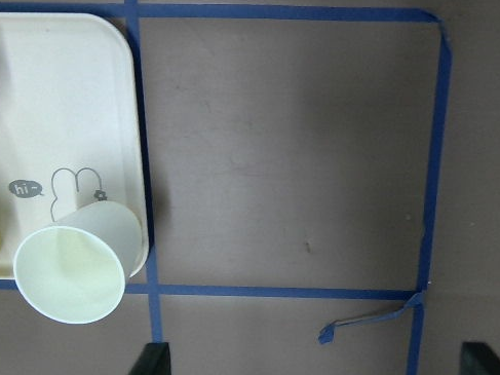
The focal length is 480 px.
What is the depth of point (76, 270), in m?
0.39
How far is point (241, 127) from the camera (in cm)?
38.4
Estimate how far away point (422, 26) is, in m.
0.36
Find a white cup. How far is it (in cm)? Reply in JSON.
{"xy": [73, 266], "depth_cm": 38.9}
